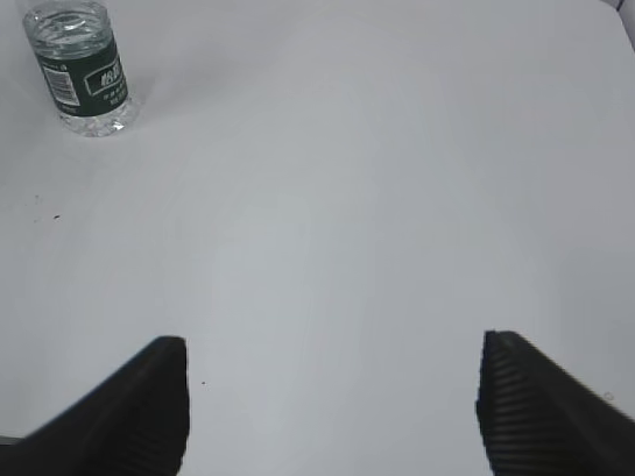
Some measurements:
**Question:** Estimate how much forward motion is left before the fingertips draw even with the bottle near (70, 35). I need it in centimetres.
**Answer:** Approx. 34.8 cm.

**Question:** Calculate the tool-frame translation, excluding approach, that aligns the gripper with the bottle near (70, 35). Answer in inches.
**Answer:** You'd move 7.3 in to the left and 1.9 in up.

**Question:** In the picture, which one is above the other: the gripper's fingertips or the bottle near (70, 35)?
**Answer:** The bottle near (70, 35) appears above the gripper's fingertips in the picture.

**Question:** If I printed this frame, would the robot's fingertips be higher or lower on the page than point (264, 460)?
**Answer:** In the frame, the robot's fingertips appear higher than point (264, 460).

